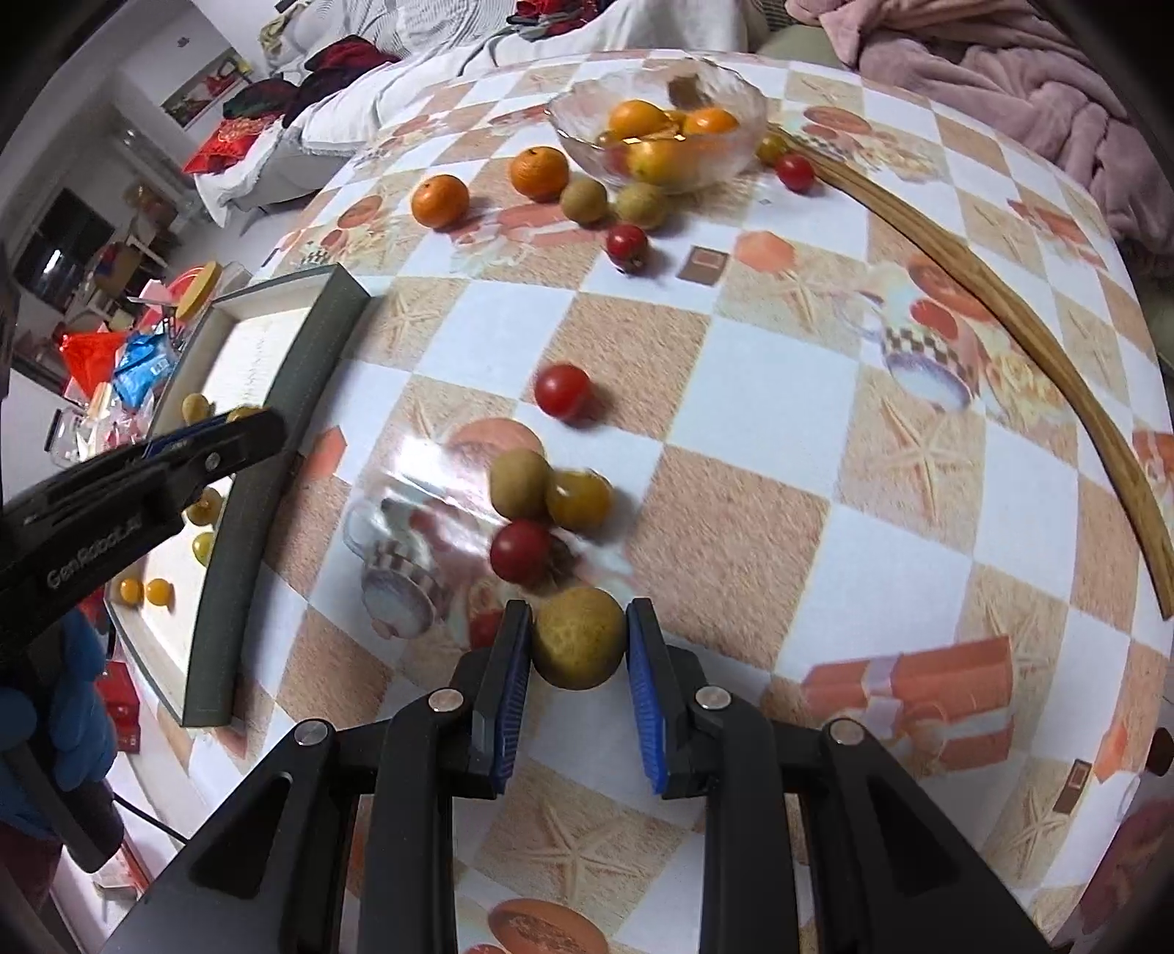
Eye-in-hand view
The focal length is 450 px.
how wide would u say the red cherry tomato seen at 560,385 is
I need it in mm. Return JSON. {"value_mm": 22}
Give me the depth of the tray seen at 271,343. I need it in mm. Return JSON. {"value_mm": 266}
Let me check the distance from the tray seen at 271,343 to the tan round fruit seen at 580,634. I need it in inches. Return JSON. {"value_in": 12.5}
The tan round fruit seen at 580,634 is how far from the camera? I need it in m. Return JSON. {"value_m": 0.107}
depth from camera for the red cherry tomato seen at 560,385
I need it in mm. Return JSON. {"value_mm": 166}
